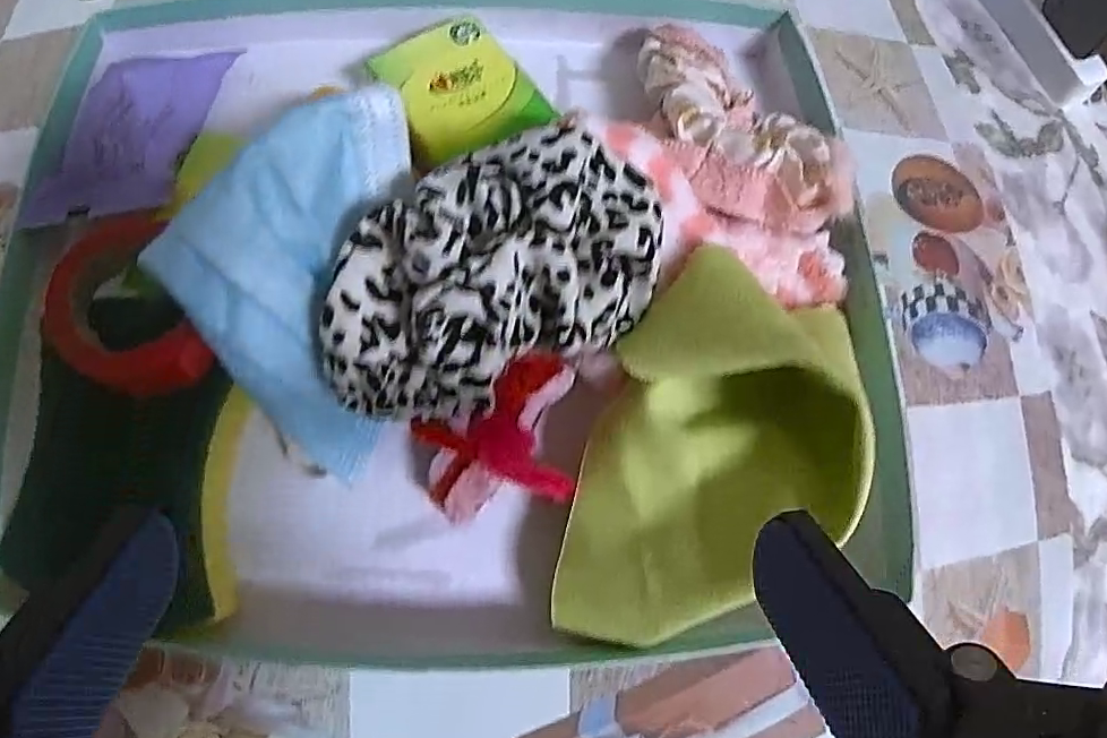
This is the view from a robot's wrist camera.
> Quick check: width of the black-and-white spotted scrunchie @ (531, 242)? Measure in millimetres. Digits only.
50
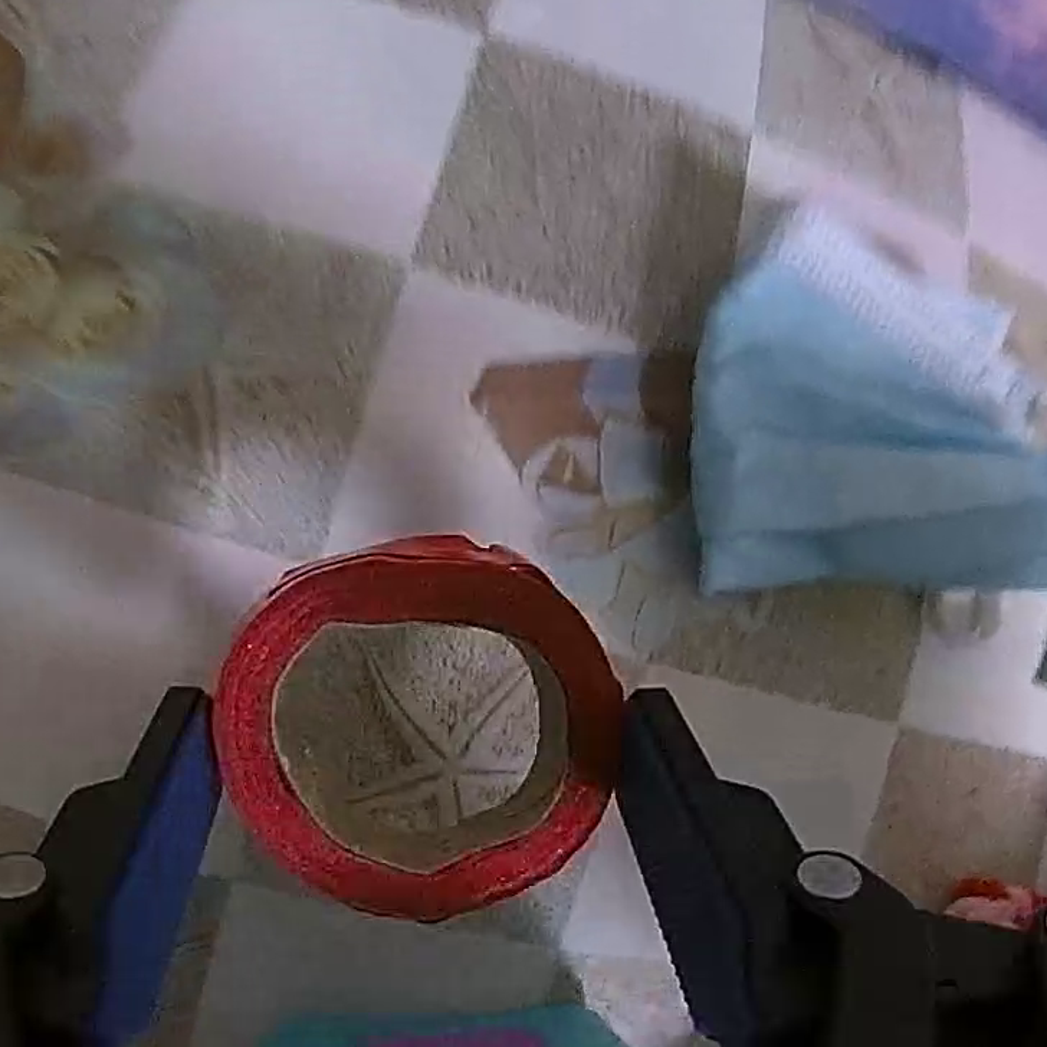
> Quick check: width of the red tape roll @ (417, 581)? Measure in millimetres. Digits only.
55
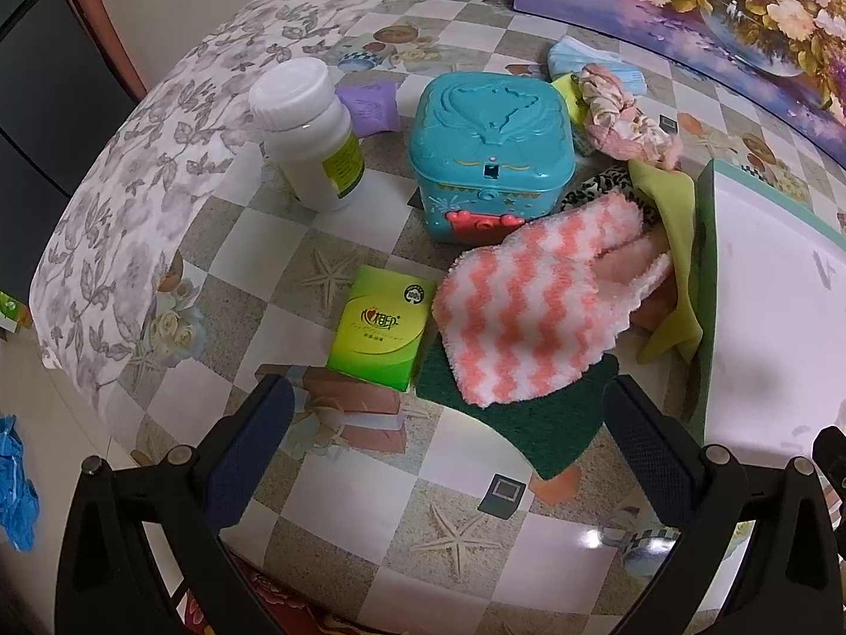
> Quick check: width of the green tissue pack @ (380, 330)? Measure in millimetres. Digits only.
47
